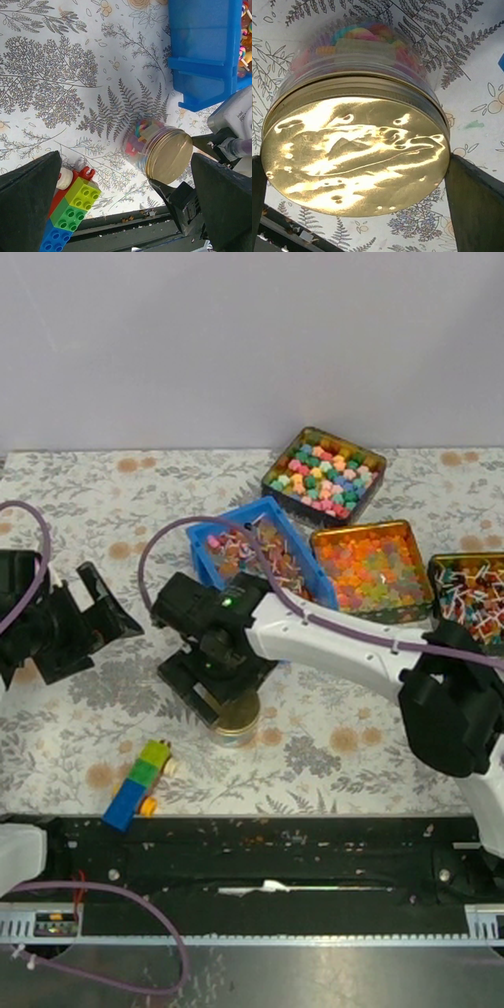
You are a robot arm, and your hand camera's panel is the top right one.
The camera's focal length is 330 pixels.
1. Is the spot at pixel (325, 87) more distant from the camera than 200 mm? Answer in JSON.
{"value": false}
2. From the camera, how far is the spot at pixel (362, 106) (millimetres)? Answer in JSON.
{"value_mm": 122}
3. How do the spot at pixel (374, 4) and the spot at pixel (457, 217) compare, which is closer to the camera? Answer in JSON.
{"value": "spot at pixel (457, 217)"}
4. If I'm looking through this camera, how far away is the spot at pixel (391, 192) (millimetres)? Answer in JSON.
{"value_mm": 150}
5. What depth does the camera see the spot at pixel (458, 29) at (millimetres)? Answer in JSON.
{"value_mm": 180}
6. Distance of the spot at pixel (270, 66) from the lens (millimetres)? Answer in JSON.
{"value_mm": 191}
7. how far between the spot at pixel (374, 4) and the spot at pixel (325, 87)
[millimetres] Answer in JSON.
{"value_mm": 71}
